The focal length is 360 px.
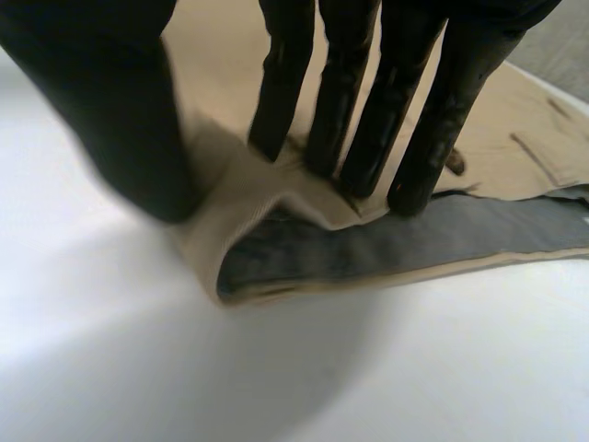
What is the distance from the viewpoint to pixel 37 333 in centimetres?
14.5

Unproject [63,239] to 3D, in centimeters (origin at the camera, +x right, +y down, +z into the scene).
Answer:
(-11.0, 1.0, 17.3)

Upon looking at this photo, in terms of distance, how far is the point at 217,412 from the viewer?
13.8cm

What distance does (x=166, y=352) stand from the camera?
14.9 centimetres

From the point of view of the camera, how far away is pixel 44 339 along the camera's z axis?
0.14 meters

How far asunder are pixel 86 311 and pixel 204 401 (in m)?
0.06

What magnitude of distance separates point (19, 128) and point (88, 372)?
6.34 inches

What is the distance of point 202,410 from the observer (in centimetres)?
13.8

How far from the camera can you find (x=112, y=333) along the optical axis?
0.15m

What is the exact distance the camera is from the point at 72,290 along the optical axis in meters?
0.16

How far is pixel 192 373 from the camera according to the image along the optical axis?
14.6 centimetres

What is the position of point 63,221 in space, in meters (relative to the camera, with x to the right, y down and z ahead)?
(-0.113, 0.002, 0.179)

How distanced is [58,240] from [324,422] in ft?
0.48

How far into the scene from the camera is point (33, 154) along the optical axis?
0.20 meters

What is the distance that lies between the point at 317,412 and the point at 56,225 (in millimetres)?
150

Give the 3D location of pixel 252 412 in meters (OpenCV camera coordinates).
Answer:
(-0.015, 0.075, 0.140)
